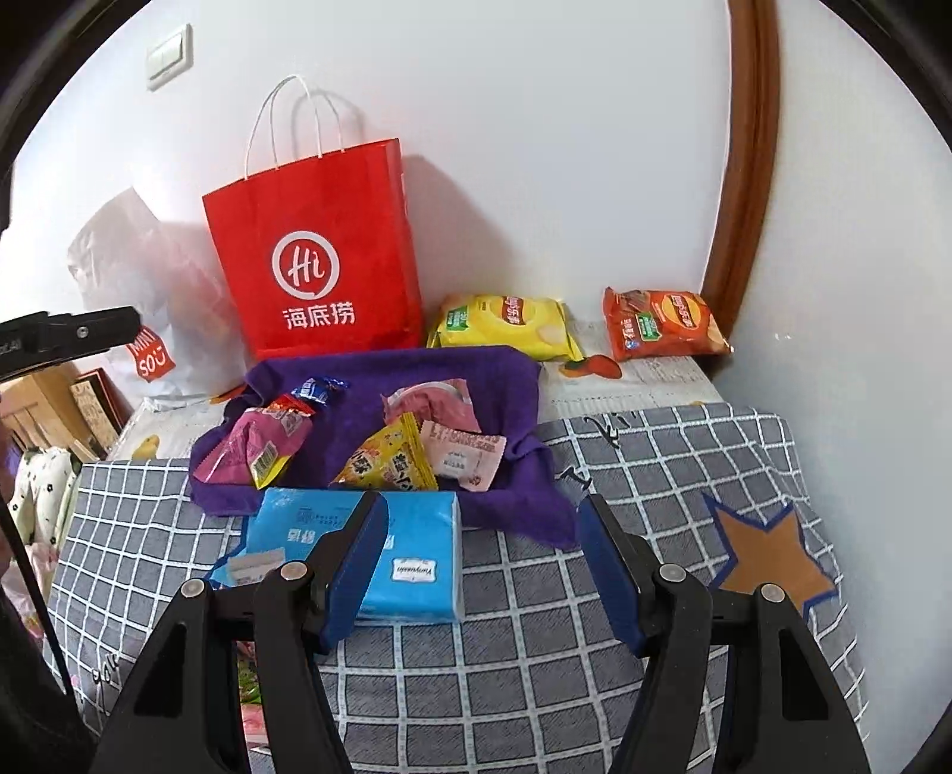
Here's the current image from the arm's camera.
> If the camera faces along -z, as in OpenGL, which would have the larger z coordinate, the yellow packet located at (530, 326) or the blue tissue pack located at (417, 576)?
the blue tissue pack
> With y pointing up, when moving the mouse from the yellow packet located at (530, 326) to the pale pink packet located at (467, 458), is the vertical offset positive or negative?
negative
> Tapping the red paper bag located at (312, 237) on its right edge sends it which way, away from the centre or toward the centre of the image?
away from the centre
